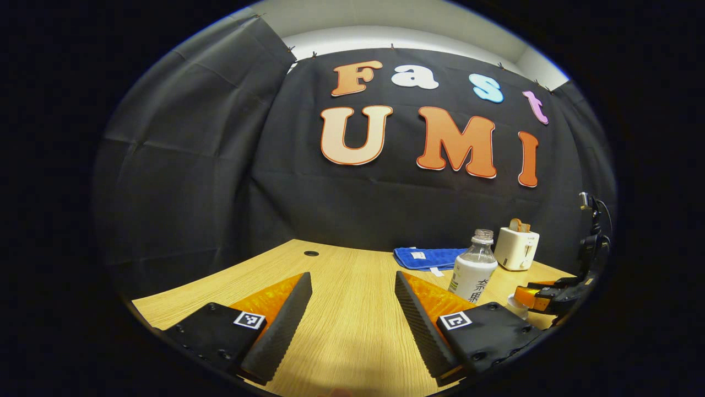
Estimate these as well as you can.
Let me know the depth of the table near x=341, y=276. Answer: 43.5 cm
Work out how much farther the spot at pixel x=462, y=247 lies from the camera than the spot at pixel x=435, y=323 does. Answer: 56.4 cm
What distance is the spot at pixel x=394, y=134 from the camera at? Answer: 65.8 cm
Distance, the table near x=341, y=276 to the spot at pixel x=335, y=174? Answer: 45.3 cm
Does the spot at pixel x=297, y=312 or the spot at pixel x=335, y=174 sit farther from the camera? Answer: the spot at pixel x=335, y=174
